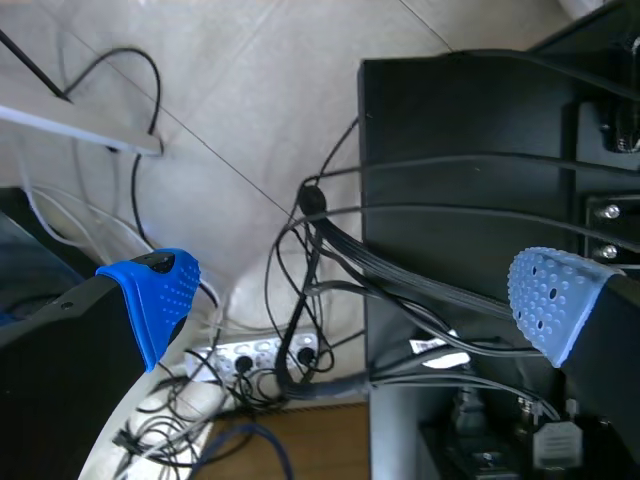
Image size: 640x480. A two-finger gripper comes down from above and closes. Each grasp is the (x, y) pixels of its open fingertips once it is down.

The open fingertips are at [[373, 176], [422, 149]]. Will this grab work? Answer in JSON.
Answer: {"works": false, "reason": "slips"}

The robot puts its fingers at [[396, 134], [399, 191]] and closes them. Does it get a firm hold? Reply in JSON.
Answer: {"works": true}

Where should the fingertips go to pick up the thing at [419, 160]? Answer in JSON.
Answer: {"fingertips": [[394, 145], [397, 181]]}

